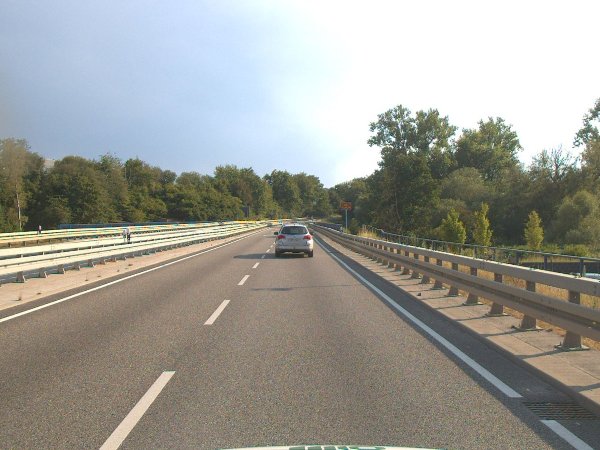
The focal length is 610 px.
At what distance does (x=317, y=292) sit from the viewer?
1452cm

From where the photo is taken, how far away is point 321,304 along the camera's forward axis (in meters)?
12.4

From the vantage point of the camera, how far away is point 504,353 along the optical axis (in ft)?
24.2

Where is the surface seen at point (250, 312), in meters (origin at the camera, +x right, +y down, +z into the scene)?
(-0.92, 1.55, 11.26)

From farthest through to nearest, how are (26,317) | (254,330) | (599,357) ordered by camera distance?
(26,317) → (254,330) → (599,357)

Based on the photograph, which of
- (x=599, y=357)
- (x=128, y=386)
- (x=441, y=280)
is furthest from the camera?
(x=441, y=280)

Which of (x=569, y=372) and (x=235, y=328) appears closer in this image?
(x=569, y=372)

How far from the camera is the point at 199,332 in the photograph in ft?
30.2

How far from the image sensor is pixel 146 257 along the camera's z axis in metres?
27.9

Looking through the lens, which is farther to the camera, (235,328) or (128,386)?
(235,328)

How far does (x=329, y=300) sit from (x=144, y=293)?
4504 millimetres

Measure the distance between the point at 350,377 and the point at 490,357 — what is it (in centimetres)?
211

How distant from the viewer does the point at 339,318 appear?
1053cm

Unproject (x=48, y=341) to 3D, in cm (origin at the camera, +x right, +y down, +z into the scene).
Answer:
(-350, 154, 848)

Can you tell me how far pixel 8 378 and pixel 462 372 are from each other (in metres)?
4.89

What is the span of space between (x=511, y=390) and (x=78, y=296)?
414 inches

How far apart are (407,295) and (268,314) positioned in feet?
13.0

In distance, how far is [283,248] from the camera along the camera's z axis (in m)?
26.9

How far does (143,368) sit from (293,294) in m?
7.31

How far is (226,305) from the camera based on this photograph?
1221 cm

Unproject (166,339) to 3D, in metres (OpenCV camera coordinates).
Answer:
(-1.90, 1.55, 8.66)

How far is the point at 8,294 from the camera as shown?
1351 centimetres

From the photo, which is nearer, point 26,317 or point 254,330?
point 254,330
